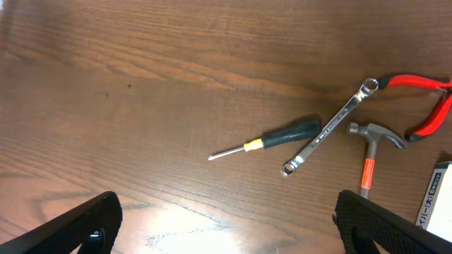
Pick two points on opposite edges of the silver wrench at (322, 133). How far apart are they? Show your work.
Real size ≈ 16.8 cm
Edges: (282, 174), (375, 80)
Apparent size = sqrt((375 - 282)^2 + (174 - 80)^2) = 132 px
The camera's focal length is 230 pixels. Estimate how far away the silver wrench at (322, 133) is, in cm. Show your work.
Depth = focal length * real size / apparent size = 230 * 16.8 / 132 = 29.3 cm
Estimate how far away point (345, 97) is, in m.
0.298
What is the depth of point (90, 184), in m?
0.330
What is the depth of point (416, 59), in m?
0.293
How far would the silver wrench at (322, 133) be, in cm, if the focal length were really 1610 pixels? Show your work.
Depth = focal length * real size / apparent size = 1610 * 16.8 / 132 = 204.9 cm
